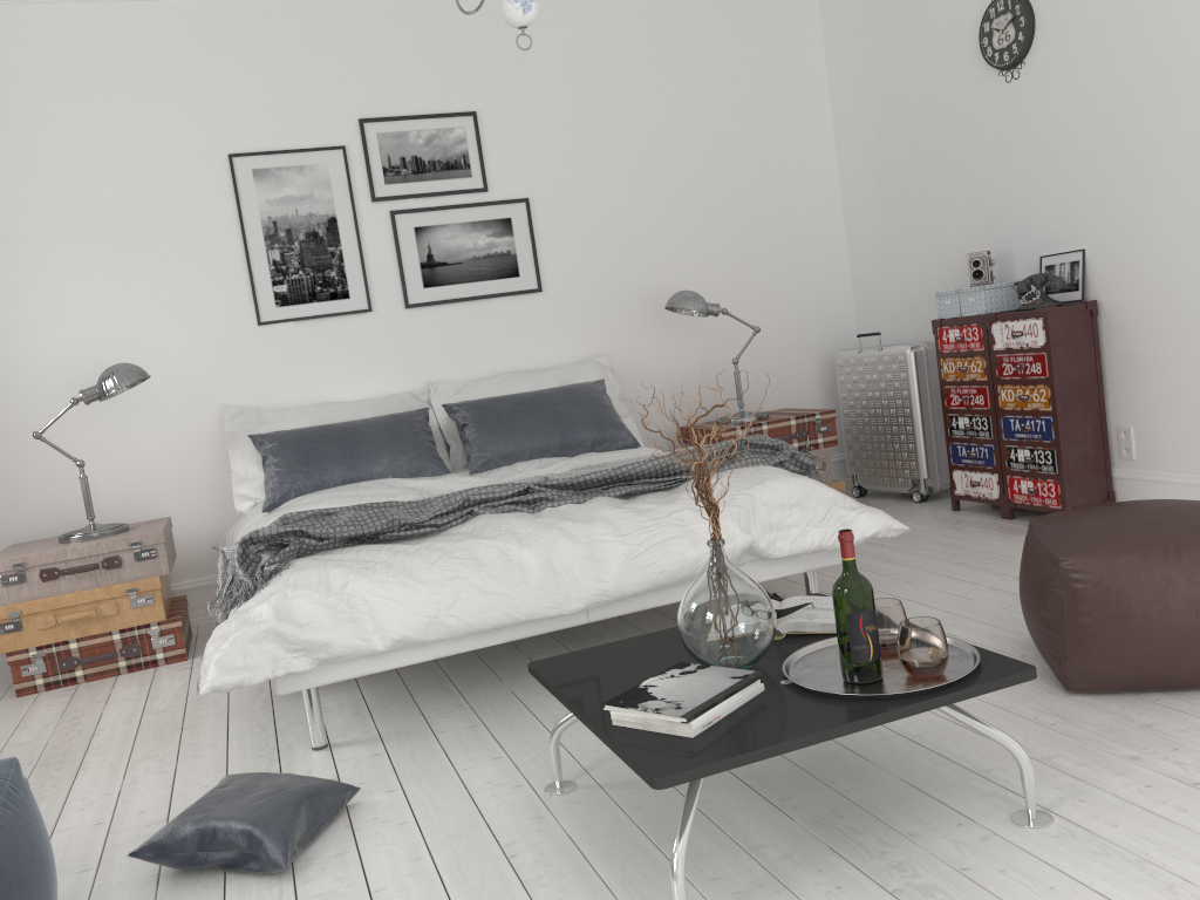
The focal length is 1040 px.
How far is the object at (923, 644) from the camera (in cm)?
204.8
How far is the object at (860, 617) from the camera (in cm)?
206.7
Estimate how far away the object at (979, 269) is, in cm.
480.7
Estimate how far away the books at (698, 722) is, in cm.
205.9
